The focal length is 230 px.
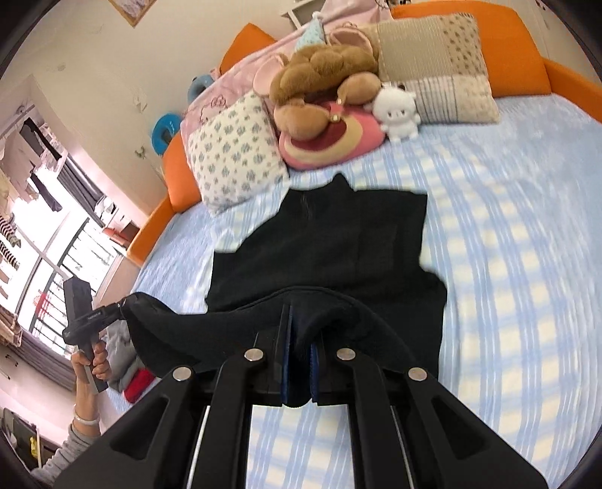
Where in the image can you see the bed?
(527, 263)

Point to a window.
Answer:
[45, 233]

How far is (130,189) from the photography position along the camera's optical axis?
1.228 metres

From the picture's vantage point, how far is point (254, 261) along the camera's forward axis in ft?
1.672

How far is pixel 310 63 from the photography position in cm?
47.9

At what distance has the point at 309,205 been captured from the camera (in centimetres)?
53.4

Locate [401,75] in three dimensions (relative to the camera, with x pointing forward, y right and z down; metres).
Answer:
(0.462, 0.280, -0.492)

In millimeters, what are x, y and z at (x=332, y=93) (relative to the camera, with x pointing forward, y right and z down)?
(566, 91, -467)

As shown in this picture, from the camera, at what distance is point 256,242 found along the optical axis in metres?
0.567

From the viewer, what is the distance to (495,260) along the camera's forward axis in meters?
0.232

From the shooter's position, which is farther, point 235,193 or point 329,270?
point 235,193

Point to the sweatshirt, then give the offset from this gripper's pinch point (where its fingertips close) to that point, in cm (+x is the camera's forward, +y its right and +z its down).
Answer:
(339, 241), offset (27.6, 6.5, -5.2)

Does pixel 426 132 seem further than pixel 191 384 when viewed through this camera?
Yes

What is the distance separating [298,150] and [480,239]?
0.564 m

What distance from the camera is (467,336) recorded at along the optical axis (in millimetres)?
207

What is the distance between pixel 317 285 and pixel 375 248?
0.357 feet

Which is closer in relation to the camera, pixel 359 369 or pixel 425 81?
pixel 359 369

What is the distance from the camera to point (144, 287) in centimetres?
89.7

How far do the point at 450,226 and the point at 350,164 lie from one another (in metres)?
0.381

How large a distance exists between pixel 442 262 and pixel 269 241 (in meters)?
0.380
